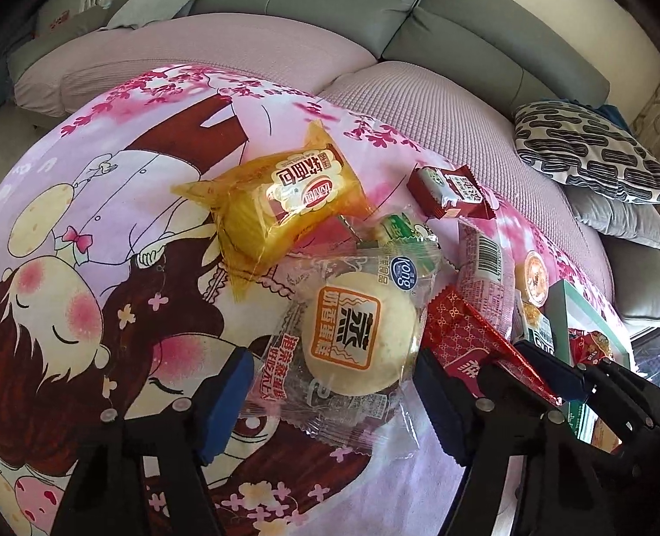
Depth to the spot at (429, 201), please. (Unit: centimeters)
~20.5 cm
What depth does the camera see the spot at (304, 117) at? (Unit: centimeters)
~23.1 cm
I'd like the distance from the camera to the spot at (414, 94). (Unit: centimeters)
~37.7 cm
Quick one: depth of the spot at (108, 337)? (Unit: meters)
~0.102 m
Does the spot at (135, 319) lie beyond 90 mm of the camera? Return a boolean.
true
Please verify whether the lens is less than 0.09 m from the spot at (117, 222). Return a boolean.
false
